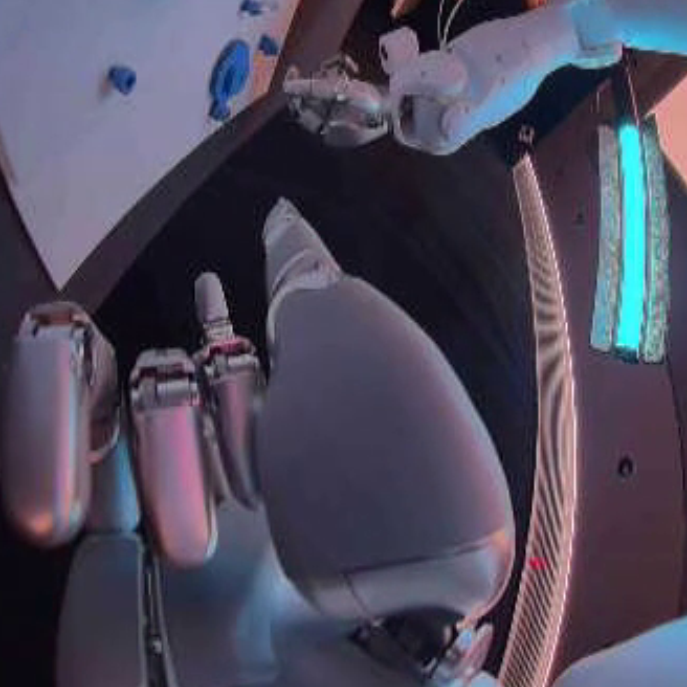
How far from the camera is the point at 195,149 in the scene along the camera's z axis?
0.950ft

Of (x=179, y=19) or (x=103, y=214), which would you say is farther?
(x=103, y=214)

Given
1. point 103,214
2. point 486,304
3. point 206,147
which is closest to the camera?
point 103,214

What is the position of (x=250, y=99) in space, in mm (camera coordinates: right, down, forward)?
(-131, -295, 346)

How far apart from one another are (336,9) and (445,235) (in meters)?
1.098

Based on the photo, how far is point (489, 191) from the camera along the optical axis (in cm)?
191.7

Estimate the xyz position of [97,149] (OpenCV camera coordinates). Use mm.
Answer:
(-168, -109, 128)

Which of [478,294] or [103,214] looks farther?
[478,294]

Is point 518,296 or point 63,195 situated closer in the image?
point 63,195

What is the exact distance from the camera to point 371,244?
3.538ft

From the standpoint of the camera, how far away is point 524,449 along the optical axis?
4.177 feet

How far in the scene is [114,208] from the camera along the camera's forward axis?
18.9 centimetres

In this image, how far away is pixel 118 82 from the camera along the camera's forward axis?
3.96 inches

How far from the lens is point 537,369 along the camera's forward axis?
1531 mm

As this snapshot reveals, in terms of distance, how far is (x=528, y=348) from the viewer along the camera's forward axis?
1540mm

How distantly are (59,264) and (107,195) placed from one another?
0.063m

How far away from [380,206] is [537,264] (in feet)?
4.793

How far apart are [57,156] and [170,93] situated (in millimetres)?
120

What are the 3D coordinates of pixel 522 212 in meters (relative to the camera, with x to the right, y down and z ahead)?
(1.635, -0.895, 2.189)

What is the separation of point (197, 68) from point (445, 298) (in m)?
1.189

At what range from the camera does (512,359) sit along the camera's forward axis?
1.398 metres

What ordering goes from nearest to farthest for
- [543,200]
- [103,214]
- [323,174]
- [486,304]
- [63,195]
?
[63,195] → [103,214] → [323,174] → [486,304] → [543,200]

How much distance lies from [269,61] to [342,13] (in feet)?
1.007
